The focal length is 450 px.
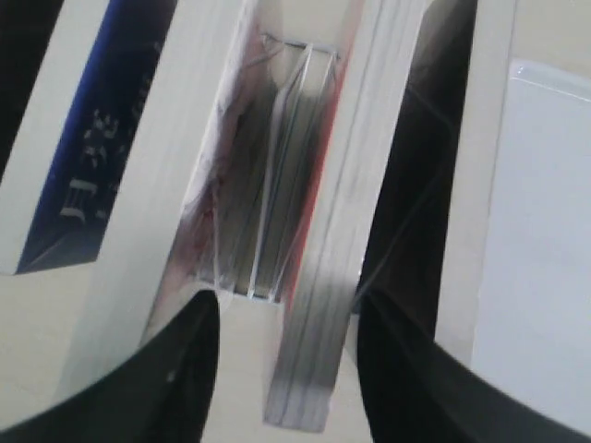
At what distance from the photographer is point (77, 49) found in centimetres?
12.0

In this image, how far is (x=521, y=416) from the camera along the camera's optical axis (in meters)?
0.067

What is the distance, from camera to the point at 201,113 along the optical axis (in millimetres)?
119

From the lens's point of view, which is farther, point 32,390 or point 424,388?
point 32,390

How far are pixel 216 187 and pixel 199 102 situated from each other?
41 mm

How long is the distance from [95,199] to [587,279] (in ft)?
1.110

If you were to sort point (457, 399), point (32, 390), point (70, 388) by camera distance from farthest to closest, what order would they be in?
point (32, 390)
point (70, 388)
point (457, 399)

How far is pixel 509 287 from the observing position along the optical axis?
331 mm

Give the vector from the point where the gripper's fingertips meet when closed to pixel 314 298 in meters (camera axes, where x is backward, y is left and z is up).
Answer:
(0.006, -0.006, 0.008)

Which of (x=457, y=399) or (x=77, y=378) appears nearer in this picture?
(x=457, y=399)

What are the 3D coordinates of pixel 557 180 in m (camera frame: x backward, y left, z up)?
(-0.337, -0.193, 0.017)

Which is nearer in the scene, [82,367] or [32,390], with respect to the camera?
[82,367]

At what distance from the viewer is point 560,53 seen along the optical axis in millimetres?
347

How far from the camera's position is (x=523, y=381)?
327mm

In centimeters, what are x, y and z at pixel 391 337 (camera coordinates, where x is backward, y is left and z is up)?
(-9.2, -2.0, -2.7)

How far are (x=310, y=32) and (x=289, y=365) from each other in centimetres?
28.1

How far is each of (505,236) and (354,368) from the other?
0.145 meters

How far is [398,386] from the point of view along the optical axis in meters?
0.086

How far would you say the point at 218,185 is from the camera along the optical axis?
0.156 metres

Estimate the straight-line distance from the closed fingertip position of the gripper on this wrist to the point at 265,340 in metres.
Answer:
0.216

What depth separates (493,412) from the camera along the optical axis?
68mm

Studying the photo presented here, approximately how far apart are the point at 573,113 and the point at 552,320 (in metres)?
0.153

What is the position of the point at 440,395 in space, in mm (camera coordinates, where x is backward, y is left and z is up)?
(-72, -23, -30)

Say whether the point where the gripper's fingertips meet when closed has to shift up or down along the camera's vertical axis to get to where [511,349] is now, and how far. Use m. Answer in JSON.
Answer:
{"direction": "down", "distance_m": 0.073}

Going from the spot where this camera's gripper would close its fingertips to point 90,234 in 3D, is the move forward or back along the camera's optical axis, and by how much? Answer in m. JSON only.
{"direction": "forward", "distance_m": 0.026}

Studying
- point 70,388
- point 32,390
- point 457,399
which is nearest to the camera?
point 457,399

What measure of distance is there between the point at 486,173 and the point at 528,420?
0.233ft
